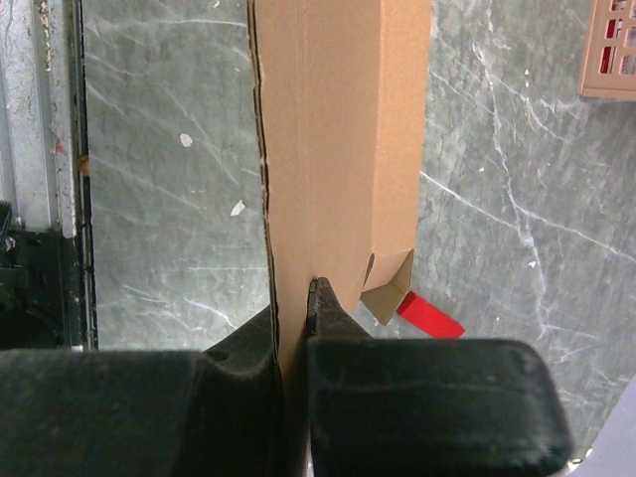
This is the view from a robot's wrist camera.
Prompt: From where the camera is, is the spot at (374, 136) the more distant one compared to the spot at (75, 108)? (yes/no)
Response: No.

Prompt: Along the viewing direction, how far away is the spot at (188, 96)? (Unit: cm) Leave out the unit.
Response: 30.4

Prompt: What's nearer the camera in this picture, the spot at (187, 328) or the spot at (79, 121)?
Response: spot at (79, 121)

